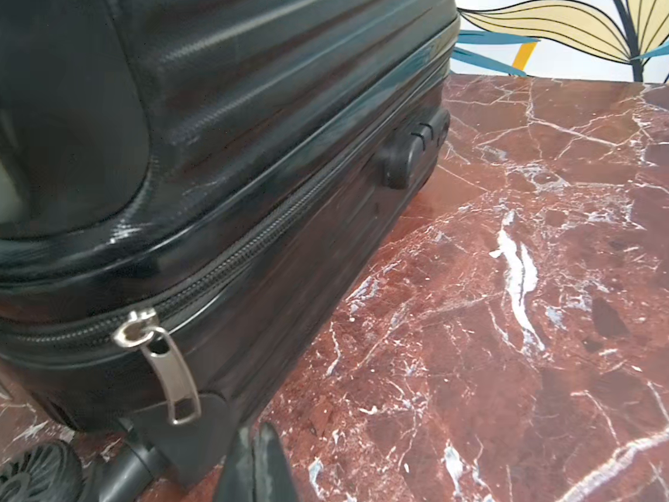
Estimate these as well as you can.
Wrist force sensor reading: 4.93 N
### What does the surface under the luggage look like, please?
Reddish-brown marble with white veins

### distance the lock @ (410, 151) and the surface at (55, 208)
21.9 cm

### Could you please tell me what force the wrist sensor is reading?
The wrist force sensor is reading 4.93 N.

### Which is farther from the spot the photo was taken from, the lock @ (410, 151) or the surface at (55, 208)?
the lock @ (410, 151)

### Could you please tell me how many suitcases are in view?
There is one suitcase in view.

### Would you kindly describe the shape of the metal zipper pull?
Long and flat, with a slot near the end

